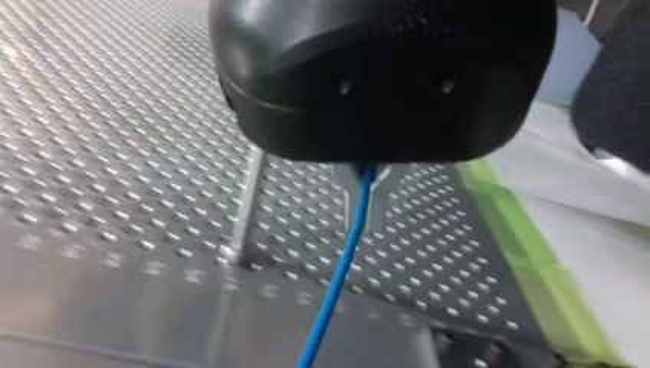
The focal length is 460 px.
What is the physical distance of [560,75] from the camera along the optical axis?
0.973 meters

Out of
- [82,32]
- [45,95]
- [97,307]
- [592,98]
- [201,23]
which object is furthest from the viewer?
[592,98]

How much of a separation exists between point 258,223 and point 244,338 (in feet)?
0.300

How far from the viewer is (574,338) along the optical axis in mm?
296

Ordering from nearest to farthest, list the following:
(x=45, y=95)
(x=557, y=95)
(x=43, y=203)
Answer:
(x=43, y=203) < (x=45, y=95) < (x=557, y=95)

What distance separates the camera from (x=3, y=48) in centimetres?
39.2

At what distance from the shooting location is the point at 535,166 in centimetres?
56.1

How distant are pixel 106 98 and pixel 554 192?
44.2 centimetres

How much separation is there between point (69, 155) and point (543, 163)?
0.517 m

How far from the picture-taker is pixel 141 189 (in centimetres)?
29.2

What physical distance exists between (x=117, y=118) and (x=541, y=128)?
2.042ft

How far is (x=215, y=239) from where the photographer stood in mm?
273

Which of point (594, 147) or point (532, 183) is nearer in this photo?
point (532, 183)

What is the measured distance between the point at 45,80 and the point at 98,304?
0.240m

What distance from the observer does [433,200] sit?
0.396 meters

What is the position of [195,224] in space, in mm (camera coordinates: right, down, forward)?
(-81, 16, 279)

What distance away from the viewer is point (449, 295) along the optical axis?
0.295 meters

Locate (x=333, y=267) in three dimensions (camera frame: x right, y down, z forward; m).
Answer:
(0.002, 0.042, 0.285)

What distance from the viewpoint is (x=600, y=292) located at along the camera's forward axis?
352 millimetres

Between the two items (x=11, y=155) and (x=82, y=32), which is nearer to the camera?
(x=11, y=155)

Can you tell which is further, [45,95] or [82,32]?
[82,32]

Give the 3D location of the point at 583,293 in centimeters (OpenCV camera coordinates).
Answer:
(18.6, 7.0, 34.3)

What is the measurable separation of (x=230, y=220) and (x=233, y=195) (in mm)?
25
